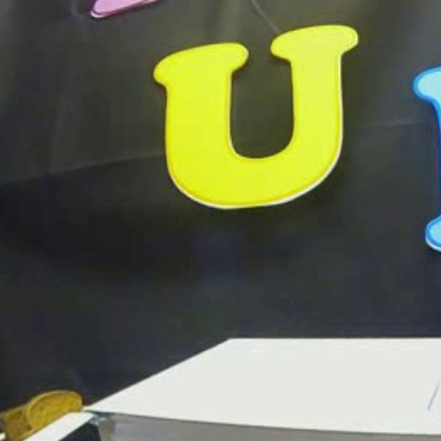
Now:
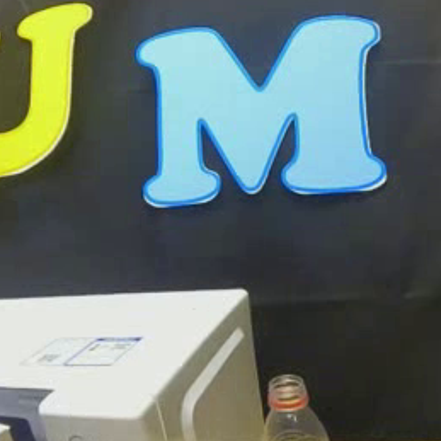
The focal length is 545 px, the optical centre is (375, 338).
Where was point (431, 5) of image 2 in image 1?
out of view
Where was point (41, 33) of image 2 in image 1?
[300, 54]
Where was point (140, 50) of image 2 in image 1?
[417, 82]
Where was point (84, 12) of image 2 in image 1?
[349, 36]
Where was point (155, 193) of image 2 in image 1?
[439, 235]
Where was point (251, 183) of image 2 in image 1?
out of view
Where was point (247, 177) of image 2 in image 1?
out of view
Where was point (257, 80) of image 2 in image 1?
out of view
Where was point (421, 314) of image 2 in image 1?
out of view
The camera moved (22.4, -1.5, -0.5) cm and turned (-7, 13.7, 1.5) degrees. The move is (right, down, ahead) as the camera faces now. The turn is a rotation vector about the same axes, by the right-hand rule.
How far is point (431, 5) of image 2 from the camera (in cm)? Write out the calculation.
In image 1: out of view, so can't triangulate
Estimated depth ~ 64.1 cm
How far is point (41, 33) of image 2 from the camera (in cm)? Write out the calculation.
In image 1: (300, 54)
Lens distortion: too large to triangulate
Estimated depth ~ 58.9 cm
